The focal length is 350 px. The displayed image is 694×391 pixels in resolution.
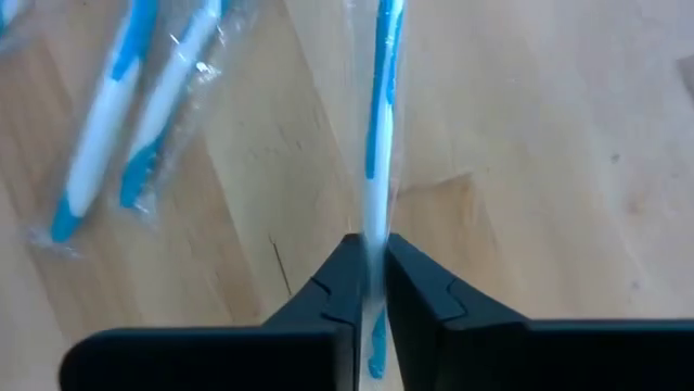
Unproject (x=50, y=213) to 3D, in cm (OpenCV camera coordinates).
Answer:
(-10.7, 0.8, 12.7)

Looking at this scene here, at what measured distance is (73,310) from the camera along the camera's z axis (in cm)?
12.7

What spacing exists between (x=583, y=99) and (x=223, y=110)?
131 millimetres

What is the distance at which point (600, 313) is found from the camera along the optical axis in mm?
127

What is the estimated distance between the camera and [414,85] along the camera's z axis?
0.419 ft

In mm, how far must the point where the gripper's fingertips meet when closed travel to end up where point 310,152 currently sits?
44

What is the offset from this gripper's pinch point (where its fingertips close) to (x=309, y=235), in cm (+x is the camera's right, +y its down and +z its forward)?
(-2.3, -0.3, 1.7)

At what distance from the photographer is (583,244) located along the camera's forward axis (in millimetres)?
127

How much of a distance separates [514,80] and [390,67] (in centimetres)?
4.6

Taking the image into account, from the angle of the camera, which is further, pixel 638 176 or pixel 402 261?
pixel 638 176

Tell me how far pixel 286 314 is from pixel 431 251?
0.255ft

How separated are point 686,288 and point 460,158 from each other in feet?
0.313

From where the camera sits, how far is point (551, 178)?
0.418ft

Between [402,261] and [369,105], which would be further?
[369,105]

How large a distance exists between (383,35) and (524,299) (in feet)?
0.347

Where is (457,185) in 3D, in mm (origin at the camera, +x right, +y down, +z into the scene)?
(40, -2, 127)

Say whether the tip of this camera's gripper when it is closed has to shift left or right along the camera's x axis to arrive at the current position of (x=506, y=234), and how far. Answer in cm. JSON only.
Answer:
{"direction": "right", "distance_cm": 4.8}

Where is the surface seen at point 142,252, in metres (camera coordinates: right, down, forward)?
(-0.073, 0.022, 0.127)

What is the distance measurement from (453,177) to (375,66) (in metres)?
0.048

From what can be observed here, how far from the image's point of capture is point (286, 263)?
0.127m

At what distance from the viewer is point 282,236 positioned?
12.7cm

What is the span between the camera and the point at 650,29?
0.422 ft

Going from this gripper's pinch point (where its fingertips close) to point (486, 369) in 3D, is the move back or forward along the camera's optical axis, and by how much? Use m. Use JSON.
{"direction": "back", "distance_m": 0.063}

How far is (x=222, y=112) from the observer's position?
0.417 feet

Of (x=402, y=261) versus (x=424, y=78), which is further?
(x=424, y=78)
